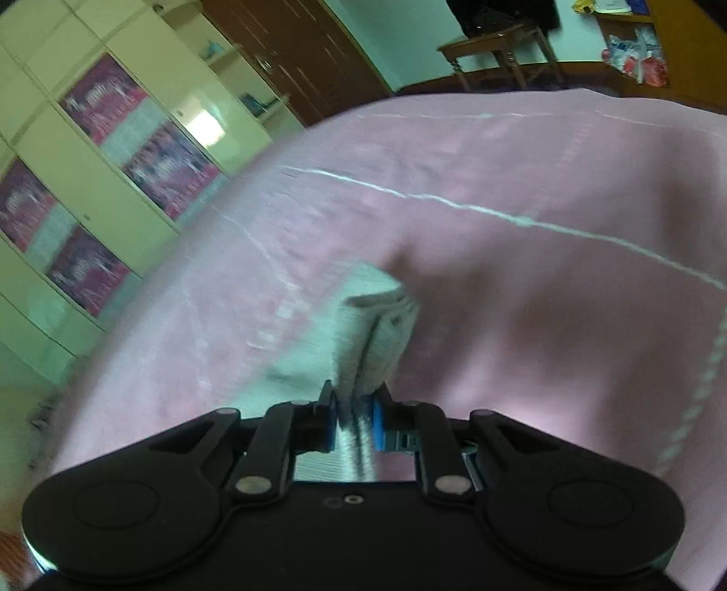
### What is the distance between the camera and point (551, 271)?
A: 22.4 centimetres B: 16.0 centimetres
B

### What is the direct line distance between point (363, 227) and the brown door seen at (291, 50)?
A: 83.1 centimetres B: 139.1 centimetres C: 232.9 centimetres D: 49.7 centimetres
C

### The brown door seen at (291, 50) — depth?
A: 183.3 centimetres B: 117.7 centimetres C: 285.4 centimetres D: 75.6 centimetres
A

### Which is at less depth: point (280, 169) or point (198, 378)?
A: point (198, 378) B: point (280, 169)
A

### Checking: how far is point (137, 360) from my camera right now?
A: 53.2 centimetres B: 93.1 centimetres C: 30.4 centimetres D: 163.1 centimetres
A

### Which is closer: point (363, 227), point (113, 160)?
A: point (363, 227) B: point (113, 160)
A

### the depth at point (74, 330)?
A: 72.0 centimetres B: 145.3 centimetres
B

